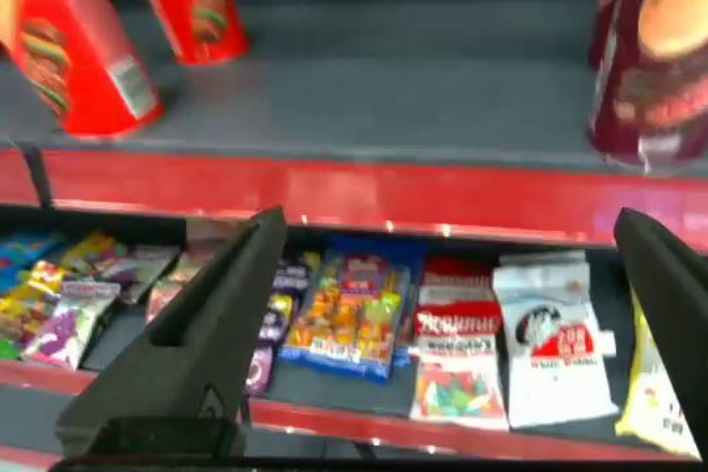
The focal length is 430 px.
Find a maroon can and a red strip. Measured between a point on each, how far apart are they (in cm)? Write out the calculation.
Maroon can: at (666, 79), depth ≈ 20.4 cm
Red strip: at (432, 196), depth ≈ 26.0 cm
Gap in the image plane ≈ 12.0 cm
Depth gap = 26.0 - 20.4 = 5.6 cm
Straight-line distance = √(gap in the image plane² + depth gap²) = √(12.0² + 5.6²) = 13.2 cm
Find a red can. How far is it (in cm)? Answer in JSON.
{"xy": [76, 66], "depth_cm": 26.3}
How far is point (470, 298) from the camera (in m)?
0.646
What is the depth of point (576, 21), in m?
0.409
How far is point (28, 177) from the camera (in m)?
0.311
